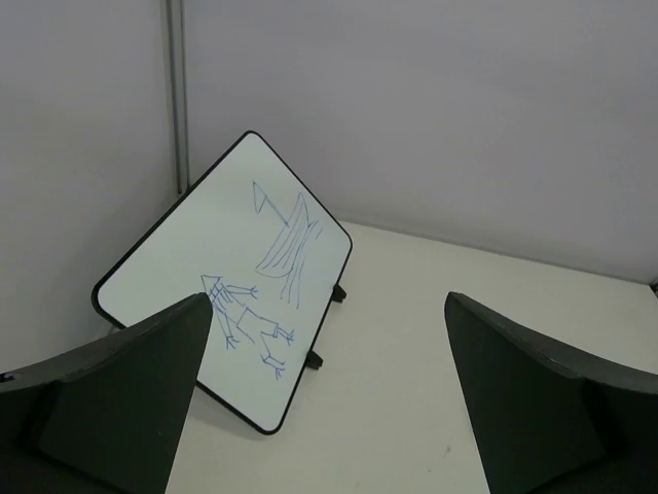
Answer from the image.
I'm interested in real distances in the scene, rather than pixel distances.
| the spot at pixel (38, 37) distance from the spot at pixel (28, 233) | 19.4cm |
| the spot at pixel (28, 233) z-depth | 42.5cm |
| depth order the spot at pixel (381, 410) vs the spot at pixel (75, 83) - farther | The spot at pixel (381, 410) |
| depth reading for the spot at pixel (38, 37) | 37.9cm |
